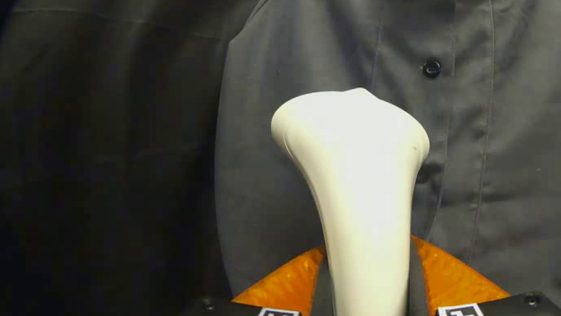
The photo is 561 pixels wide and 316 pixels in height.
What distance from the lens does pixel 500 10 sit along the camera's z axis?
0.455ft

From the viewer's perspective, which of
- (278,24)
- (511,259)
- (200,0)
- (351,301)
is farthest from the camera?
(200,0)

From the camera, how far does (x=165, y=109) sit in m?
0.722

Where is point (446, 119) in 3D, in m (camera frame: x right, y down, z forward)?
(0.126, -0.033, 0.175)

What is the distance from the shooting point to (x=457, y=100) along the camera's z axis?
0.171 meters

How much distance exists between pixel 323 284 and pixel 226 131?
0.198 m

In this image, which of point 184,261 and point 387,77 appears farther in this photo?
point 184,261

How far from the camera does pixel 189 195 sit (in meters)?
0.833

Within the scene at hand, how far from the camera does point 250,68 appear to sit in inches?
9.88

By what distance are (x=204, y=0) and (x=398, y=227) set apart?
937 millimetres

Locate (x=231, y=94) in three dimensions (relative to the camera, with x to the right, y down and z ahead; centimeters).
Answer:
(-5.1, -6.9, 25.7)

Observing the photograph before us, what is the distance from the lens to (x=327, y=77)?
0.224m

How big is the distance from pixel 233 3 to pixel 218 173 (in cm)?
87.6

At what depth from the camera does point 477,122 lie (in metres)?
0.164

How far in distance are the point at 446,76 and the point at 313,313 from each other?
20.8 centimetres

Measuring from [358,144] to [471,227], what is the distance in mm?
142

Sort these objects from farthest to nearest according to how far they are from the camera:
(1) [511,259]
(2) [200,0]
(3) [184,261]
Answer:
(3) [184,261] → (2) [200,0] → (1) [511,259]

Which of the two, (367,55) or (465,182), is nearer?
(465,182)

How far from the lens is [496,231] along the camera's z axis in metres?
0.157

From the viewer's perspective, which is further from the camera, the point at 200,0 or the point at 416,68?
the point at 200,0

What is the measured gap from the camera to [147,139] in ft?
2.272

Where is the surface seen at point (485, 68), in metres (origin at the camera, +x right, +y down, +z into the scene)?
(0.159, -0.082, 0.156)

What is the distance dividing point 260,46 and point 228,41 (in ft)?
2.365
